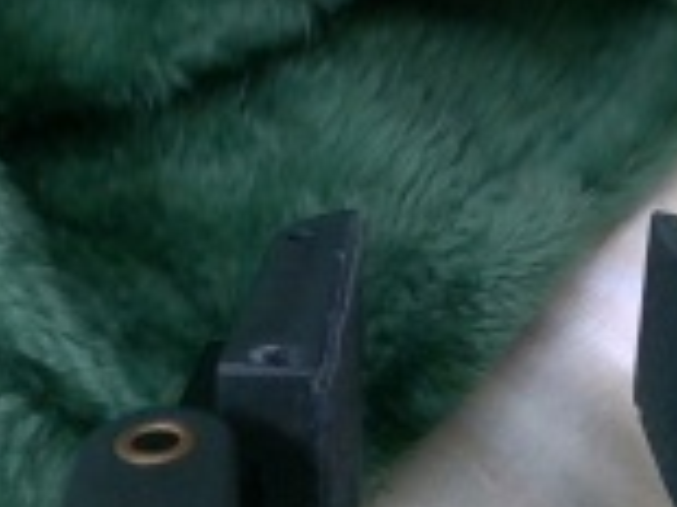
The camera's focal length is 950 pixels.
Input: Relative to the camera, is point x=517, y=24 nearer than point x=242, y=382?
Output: No
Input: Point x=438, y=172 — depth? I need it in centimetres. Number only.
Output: 11.1
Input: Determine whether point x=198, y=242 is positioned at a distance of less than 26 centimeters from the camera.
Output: Yes
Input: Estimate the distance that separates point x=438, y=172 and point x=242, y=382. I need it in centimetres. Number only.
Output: 4.8
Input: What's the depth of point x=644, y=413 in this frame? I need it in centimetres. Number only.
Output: 11.1
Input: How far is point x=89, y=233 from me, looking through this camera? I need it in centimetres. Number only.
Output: 11.8
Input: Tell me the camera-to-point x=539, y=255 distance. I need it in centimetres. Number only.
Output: 10.2
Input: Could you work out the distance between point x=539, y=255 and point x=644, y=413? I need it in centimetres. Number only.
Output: 2.5
